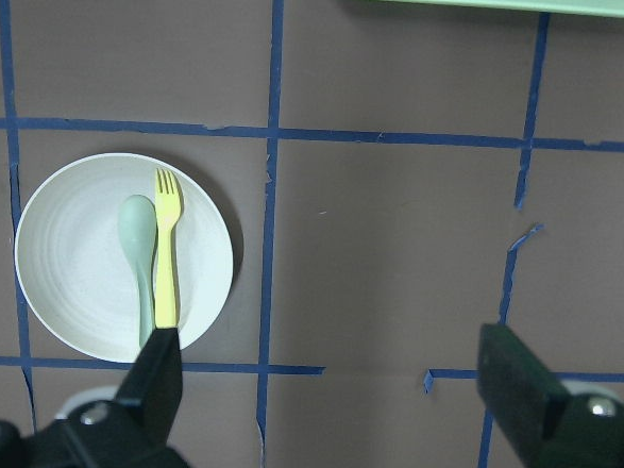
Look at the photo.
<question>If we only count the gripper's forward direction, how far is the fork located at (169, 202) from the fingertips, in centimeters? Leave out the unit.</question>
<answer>30.3</answer>
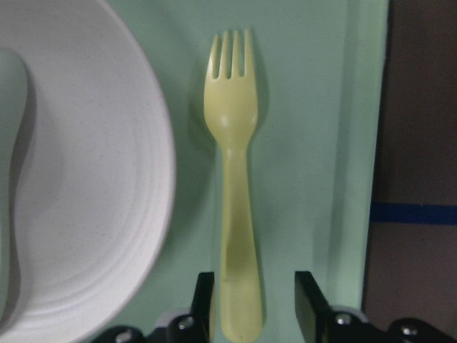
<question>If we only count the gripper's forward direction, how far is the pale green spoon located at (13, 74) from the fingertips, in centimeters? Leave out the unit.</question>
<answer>0.8</answer>
